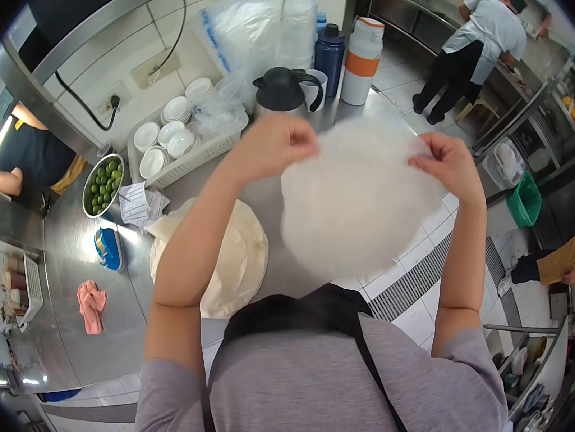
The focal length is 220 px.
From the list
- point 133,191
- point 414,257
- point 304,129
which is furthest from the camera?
point 414,257

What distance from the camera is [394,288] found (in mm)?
1257

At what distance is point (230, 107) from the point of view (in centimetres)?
43.0

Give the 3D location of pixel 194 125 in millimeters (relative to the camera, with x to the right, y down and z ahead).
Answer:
(-237, -227, 490)

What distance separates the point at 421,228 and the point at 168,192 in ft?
5.08

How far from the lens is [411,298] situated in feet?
4.02

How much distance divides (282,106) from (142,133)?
360mm

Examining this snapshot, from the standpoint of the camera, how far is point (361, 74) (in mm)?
468

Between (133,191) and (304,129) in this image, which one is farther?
(133,191)

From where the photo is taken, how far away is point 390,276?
4.200ft

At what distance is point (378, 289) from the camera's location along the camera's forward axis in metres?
1.27

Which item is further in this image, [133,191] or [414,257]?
[414,257]

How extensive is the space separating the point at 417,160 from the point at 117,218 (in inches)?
27.60

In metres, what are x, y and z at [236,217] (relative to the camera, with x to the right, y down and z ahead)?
(-0.108, 0.003, 0.460)

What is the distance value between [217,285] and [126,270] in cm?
29.7

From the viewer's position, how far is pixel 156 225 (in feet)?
1.39

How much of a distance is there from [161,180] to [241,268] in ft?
0.95

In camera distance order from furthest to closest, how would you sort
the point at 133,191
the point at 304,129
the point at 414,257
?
the point at 414,257, the point at 133,191, the point at 304,129

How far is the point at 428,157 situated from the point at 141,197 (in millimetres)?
537

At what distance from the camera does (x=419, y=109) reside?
1.73m

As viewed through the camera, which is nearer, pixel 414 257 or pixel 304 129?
pixel 304 129

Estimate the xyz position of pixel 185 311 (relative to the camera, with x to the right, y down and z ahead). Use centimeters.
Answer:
(-13.1, 12.1, 24.3)

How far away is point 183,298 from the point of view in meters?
0.24
